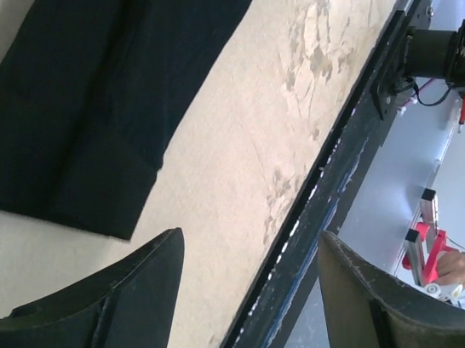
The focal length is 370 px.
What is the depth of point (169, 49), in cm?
18.8
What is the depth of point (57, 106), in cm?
15.1
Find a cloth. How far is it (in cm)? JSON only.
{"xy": [54, 159], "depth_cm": 14.9}
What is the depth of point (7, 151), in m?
0.14
